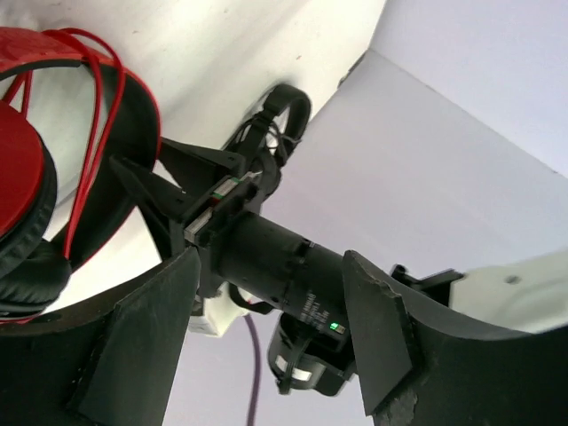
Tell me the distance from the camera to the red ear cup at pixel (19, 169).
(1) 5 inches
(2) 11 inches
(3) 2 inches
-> 1
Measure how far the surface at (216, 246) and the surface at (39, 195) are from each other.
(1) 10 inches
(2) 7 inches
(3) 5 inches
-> 3
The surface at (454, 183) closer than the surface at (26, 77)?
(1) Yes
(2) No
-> 2
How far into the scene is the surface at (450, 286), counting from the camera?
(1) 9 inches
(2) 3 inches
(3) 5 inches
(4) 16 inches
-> 1
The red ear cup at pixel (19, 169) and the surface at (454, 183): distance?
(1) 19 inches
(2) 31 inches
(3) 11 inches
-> 2
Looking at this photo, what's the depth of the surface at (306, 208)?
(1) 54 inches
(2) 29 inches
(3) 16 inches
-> 2
